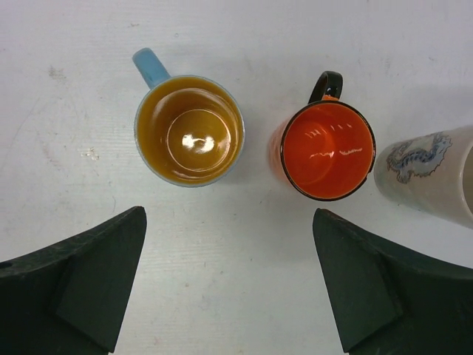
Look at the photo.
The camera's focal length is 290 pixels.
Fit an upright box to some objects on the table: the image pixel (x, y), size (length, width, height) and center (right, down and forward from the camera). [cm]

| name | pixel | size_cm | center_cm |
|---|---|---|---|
| blue and yellow mug | [189, 130] | [10.8, 8.1, 11.3] | [-4.0, -5.1, 27.4] |

